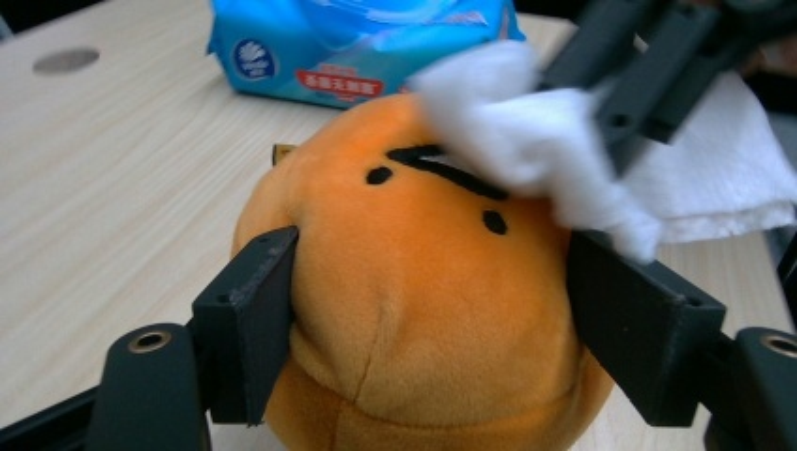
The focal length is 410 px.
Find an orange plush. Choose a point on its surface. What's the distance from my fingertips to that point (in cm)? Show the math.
Where the fingertips would meet: at (435, 249), depth ≈ 11.2 cm
Orange plush: at (440, 361), depth ≈ 7.1 cm
Forward = object depth − fingertip depth = 7.1 − 11.2 = -4.1 cm
Right of the fingertips ≈ -0.3 cm
Down from the fingertips ≈ 1.7 cm
Distance = √(forward² + right² + down²) = √((-4.1)² + (-0.3)² + 1.7²) = 4.4 cm
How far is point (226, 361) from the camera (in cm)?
6.5
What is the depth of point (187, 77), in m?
0.322
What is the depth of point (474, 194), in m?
0.084
